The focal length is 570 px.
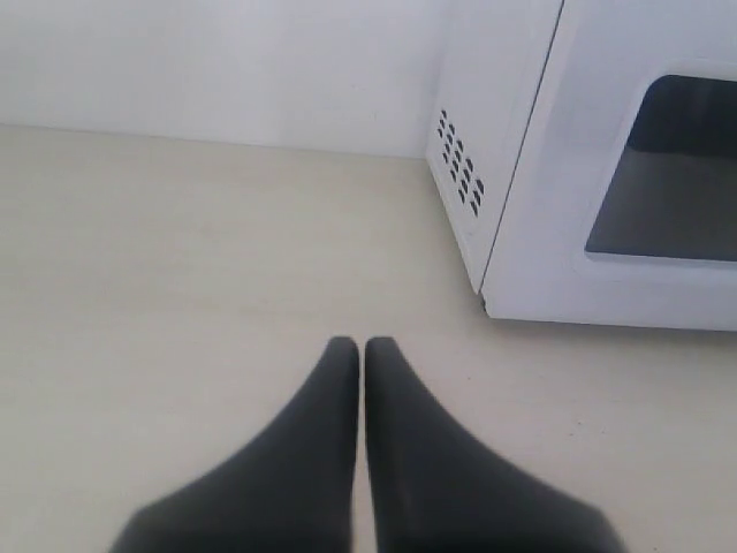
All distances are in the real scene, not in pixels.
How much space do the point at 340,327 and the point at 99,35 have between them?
1.337 ft

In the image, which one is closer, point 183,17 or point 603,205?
point 603,205

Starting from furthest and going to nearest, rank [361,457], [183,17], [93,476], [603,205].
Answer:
[183,17] → [603,205] → [93,476] → [361,457]

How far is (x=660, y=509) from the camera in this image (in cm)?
31.7

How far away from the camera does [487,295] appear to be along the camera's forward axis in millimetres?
422

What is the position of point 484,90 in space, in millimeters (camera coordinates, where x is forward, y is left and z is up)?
(458, -95, 129)

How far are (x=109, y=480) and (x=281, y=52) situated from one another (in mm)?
445

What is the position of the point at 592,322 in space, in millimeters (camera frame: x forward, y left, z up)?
(428, -170, -53)

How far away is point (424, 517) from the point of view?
0.053 metres

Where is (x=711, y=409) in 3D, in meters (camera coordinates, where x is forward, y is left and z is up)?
(0.386, -0.233, -0.107)

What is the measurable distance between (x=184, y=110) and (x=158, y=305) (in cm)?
29.6

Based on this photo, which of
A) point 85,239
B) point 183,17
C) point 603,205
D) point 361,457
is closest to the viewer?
point 361,457

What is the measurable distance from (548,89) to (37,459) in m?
0.351

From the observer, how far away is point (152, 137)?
0.655 metres

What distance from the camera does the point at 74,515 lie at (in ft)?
0.918

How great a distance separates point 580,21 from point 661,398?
254mm

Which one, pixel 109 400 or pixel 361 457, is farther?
pixel 109 400

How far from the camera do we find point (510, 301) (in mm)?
412

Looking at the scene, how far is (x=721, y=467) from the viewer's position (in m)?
0.347

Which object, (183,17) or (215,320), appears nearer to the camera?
(215,320)

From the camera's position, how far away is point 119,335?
1.265 ft

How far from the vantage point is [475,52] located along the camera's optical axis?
1.605 feet

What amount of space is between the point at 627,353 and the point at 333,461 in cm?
41.4
